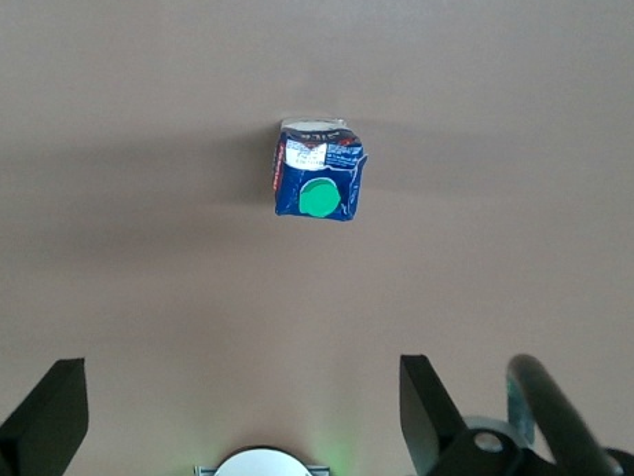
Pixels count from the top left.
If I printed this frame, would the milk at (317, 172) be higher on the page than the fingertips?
Yes
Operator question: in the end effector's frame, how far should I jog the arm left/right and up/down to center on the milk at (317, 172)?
1.8 inches right and 1.1 inches up
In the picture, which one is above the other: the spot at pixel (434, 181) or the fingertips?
The spot at pixel (434, 181)
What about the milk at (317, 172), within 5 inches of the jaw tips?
No
